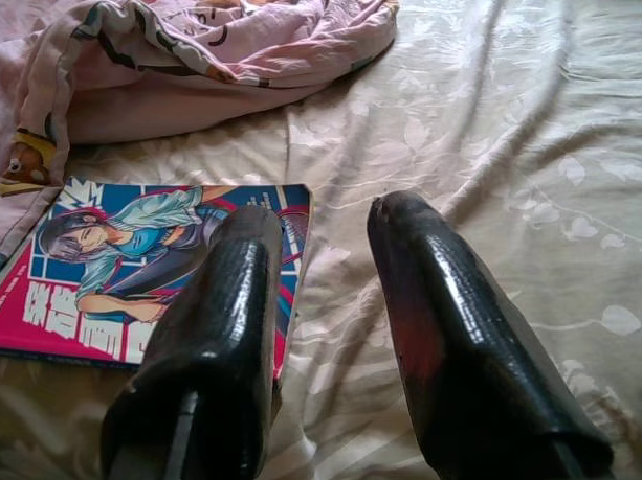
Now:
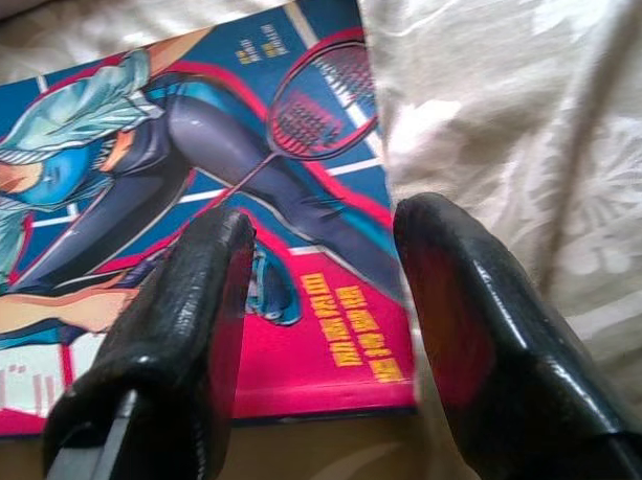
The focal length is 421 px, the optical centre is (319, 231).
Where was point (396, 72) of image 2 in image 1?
[327, 228]
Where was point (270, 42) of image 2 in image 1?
[265, 201]
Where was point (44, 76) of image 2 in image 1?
[145, 186]
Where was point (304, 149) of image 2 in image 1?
hidden
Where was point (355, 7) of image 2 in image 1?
[307, 197]
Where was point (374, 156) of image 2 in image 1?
[295, 270]
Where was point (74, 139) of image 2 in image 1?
[153, 224]
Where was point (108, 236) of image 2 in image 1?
[159, 278]
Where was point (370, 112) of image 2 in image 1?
[300, 248]
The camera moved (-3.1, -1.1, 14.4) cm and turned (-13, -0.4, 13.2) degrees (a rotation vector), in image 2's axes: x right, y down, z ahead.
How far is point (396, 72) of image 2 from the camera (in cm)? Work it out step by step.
Same point in image 1: (327, 228)
Lens distortion: small
With the camera's turn undone = (327, 228) rotated by (13, 0.4, -13.2) degrees = (318, 129)
Parallax in x = 318 - 396 = -78 px
Pixels from centre = 318 - 319 = -1 px
Depth = (focal length * move right - pixels from centre * move ahead) / parallax = (421 * (-3.1) - (-1) * 14.4) / (-78) = (-1305.1 - (-14.4)) / (-78) = -1290.7 / (-78) = 16.5 cm
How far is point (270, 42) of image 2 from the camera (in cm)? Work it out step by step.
Same point in image 1: (265, 201)
Lens distortion: small
With the camera's turn undone = (265, 201) rotated by (13, 0.4, -13.2) degrees = (249, 116)
Parallax in y = 116 - 42 = 74 px
Pixels from centre = 116 - 231 = -115 px
Depth = (focal length * move down - pixels from centre * move ahead) / parallax = (421 * (-1.1) - (-115) * 14.4) / 74 = (-463.1 - (-1656)) / 74 = 1192.9 / 74 = 16.1 cm
